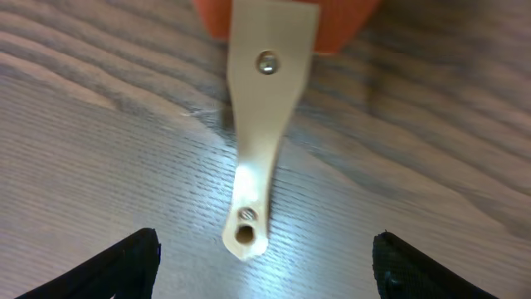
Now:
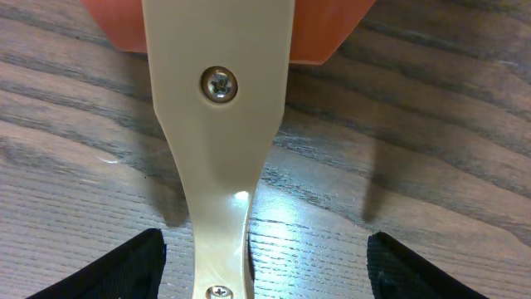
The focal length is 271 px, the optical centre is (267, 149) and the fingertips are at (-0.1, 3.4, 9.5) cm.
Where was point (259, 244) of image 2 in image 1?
[277, 188]
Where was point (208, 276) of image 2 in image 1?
[241, 202]
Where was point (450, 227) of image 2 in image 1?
[419, 187]
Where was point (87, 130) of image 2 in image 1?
[174, 92]
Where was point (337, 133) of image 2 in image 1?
[340, 107]
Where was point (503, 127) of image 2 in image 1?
[455, 112]
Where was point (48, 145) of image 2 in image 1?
[147, 100]
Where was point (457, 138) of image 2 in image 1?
[422, 116]
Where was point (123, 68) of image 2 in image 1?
[206, 53]
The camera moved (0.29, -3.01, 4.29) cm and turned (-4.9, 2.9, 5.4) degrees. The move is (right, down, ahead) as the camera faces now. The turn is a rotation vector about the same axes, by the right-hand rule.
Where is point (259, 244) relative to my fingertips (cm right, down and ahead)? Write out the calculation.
In image 1: (277, 188)
Lens distortion: small
With the camera's turn undone = (277, 188) rotated by (4.9, -2.9, -5.4) degrees = (266, 164)
Disparity in y = 164 - 244 = -80 px
Pixels from centre = 164 - 149 = 15 px
Depth = (focal length × move down - pixels from centre × move ahead) / disparity = (271 × (-3.01) - 15 × 4.29) / (-80) = (-815.71 - 64.35) / (-80) = -880.06 / (-80) = 11.0 cm
Right of the camera = (x - centre x) × depth / focal length = (259 - 267) × 11.0 / 271 = -0.3 cm
Down from the camera = (y - centre y) × depth / focal length = (244 - 149) × 11.0 / 271 = 3.9 cm
Offset = (right, down, depth) - fingertips = (-0.3, 3.9, 11.0) - (-0.1, 3.4, 9.5) = (-0.2, 0.5, 1.5) cm
Would the fingertips close on that exact spot? maybe
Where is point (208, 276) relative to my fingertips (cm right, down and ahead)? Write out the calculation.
In image 1: (241, 202)
Lens distortion: small
With the camera's turn undone = (241, 202) rotated by (4.9, -2.9, -5.4) degrees = (232, 181)
Disparity in y = 181 - 276 = -95 px
Pixels from centre = 181 - 149 = 32 px
Depth = (focal length × move down - pixels from centre × move ahead) / disparity = (271 × (-3.01) - 32 × 4.29) / (-95) = (-815.71 - 137.28) / (-95) = -952.99 / (-95) = 10.0 cm
Right of the camera = (x - centre x) × depth / focal length = (208 - 267) × 10.0 / 271 = -2.2 cm
Down from the camera = (y - centre y) × depth / focal length = (276 - 149) × 10.0 / 271 = 4.7 cm
Offset = (right, down, depth) - fingertips = (-2.2, 4.7, 10.0) - (-0.1, 3.4, 9.5) = (-2.1, 1.3, 0.5) cm
Would the fingertips close on that exact spot? maybe
